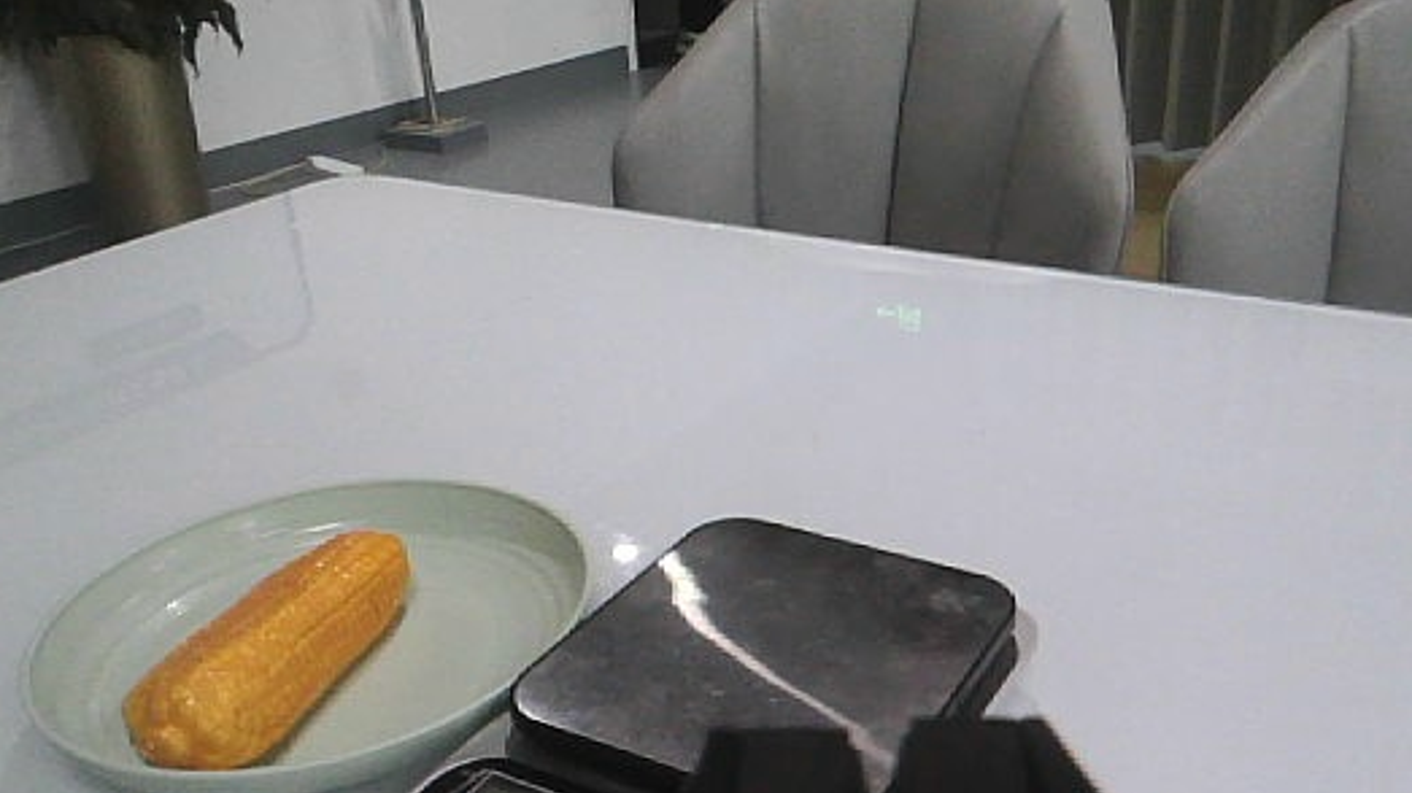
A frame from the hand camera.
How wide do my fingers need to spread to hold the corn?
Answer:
4.7cm
